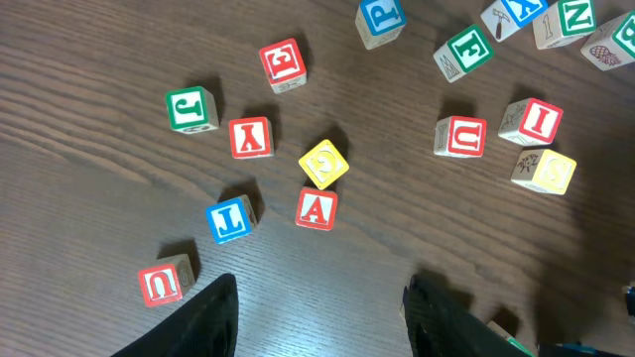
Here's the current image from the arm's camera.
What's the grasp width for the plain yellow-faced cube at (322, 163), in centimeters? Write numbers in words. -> three centimetres
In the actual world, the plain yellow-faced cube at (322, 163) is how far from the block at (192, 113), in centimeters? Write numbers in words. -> eleven centimetres
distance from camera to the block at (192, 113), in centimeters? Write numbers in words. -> twenty-five centimetres
